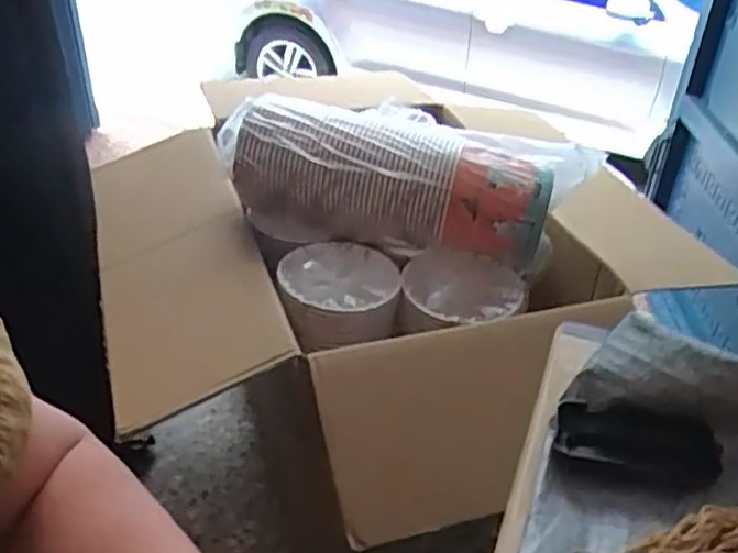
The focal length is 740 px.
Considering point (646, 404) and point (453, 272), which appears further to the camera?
point (453, 272)

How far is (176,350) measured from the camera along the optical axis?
106.3cm

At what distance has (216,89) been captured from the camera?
1437 millimetres

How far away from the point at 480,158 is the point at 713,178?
862mm

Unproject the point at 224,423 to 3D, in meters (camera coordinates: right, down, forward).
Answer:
(-0.263, 0.269, 1.356)

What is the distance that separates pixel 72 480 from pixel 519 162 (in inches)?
32.00

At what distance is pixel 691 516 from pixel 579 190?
0.715m

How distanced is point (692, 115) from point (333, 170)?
122.6 centimetres

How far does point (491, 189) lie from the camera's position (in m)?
0.977

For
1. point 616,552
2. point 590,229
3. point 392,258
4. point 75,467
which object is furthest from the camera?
point 590,229

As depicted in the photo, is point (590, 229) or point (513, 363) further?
point (590, 229)

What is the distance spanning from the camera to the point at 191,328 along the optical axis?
105.8 centimetres

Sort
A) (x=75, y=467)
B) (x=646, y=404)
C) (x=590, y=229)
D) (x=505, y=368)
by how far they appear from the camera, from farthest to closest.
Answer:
(x=590, y=229) → (x=505, y=368) → (x=646, y=404) → (x=75, y=467)

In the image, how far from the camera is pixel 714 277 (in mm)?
1204

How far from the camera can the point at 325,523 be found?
4.043 ft

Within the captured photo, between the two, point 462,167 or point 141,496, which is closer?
point 141,496

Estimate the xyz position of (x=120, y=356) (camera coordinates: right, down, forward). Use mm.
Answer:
(-370, 120, 1113)

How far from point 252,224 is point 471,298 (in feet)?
1.099

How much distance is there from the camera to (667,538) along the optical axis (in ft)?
1.515

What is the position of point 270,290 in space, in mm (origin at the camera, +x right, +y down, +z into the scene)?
(-128, 19, 962)

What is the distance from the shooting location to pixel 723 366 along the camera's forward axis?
0.502 m

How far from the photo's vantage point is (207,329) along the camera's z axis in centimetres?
103.5
